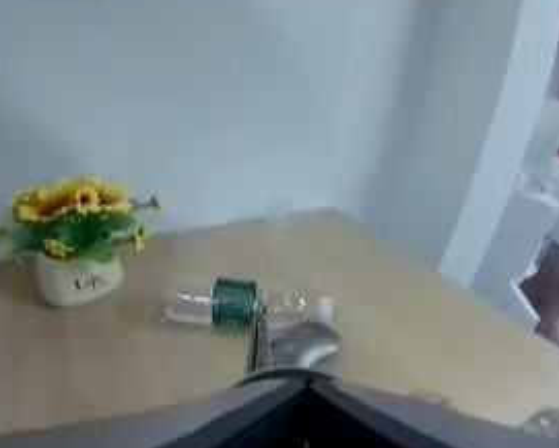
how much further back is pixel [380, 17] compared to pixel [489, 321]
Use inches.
approximately 8.4 in
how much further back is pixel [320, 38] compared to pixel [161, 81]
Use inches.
approximately 4.9 in
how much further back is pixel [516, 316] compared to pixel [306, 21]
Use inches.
approximately 24.6 in
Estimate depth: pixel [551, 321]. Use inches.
approximately 68.1 in
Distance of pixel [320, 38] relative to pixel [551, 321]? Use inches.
approximately 96.9 in
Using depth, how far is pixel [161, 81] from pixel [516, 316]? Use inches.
approximately 66.2 in
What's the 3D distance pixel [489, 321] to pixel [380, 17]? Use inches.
approximately 29.6 in
